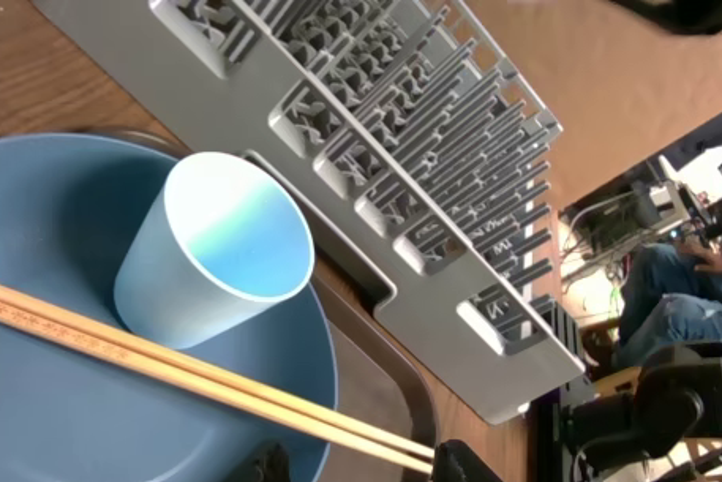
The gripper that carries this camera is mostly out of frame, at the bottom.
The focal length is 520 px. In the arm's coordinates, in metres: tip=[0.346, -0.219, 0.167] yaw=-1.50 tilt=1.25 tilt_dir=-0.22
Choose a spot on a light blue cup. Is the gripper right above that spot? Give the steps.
Light blue cup: at (220, 255)
Where the gripper would land: below the picture
Gap right in the picture: about 0.016 m
Gap up in the picture: about 0.153 m
Picture right, in the arm's axes = (cos(yaw), sin(yaw)) = (cos(-1.50), sin(-1.50)) = (0.071, -0.997)
Picture up, in the arm's axes = (-sin(yaw), cos(yaw)) = (0.997, 0.071)
Move = gap right * picture right + gap up * picture up = 0.016 * (0.071, -0.997) + 0.153 * (0.997, 0.071) = (0.154, -0.005) m
New position = tip + move = (0.346, -0.219) + (0.154, -0.005) = (0.500, -0.224) m
Distance to move = sqrt(0.154^2 + (-0.005)^2) = 0.154 m
Lined up (within 0.02 m)? 0.154 >= 0.02, so no
